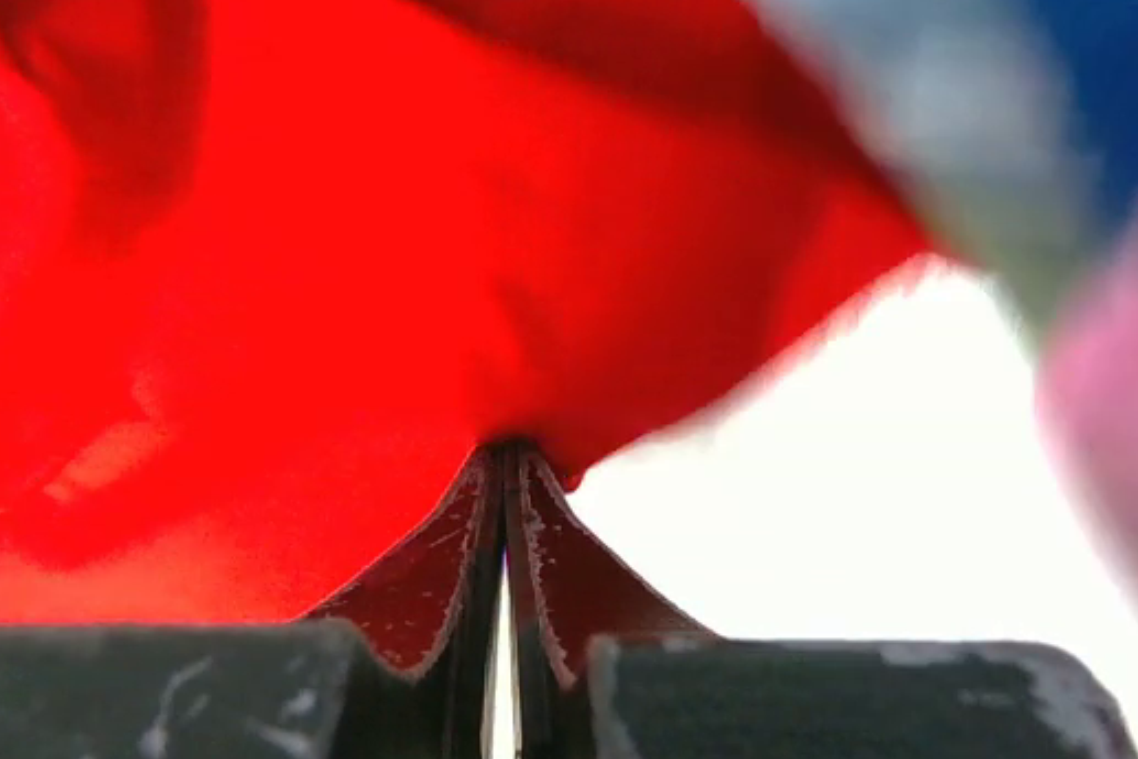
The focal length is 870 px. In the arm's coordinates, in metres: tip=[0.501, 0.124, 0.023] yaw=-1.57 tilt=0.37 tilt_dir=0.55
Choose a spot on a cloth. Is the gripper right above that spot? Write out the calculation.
Cloth: at (287, 159)
Spot straight below the gripper: (506, 460)
Offset right in the picture: about -0.032 m
Offset up in the picture: about 0.052 m
Picture right, in the arm's axes = (cos(yaw), sin(yaw)) = (cos(-1.57), sin(-1.57)) = (0.001, -1.000)
Picture up, in the arm's axes = (-sin(yaw), cos(yaw)) = (1.000, 0.001)
Move = offset right * picture right + offset up * picture up = -0.032 * (0.001, -1.000) + 0.052 * (1.000, 0.001) = (0.052, 0.032) m
Target = tip + move = (0.501, 0.124) + (0.052, 0.032) = (0.553, 0.156) m
Distance to move = sqrt(0.052^2 + 0.032^2) = 0.061 m
Lined up (within 0.02 m)? 0.061 >= 0.02, so no
